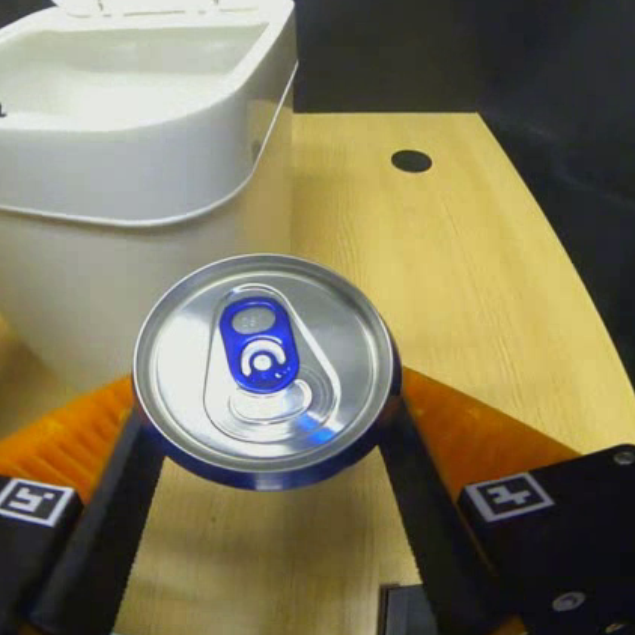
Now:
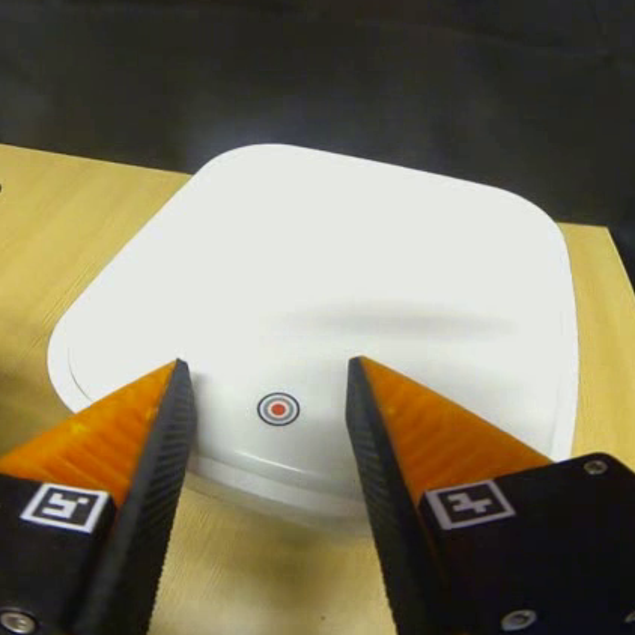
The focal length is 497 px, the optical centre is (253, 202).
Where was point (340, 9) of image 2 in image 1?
out of view
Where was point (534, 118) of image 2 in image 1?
[353, 3]
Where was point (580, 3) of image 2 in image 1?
out of view
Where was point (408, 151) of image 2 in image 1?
hidden
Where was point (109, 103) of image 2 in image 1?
out of view
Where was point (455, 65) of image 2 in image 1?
out of view
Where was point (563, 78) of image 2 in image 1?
out of view
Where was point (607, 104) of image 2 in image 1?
out of view
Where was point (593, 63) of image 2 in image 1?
out of view
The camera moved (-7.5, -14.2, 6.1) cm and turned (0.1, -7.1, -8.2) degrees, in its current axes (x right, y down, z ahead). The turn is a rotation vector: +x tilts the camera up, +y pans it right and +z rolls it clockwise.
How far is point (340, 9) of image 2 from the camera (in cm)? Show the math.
Match in image 1: out of view, so can't triangulate
Estimated depth ≈ 43.0 cm
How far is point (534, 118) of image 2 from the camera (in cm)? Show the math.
Match in image 1: (353, 3)
Lens distortion: too large to triangulate
Estimated depth ≈ 45.7 cm
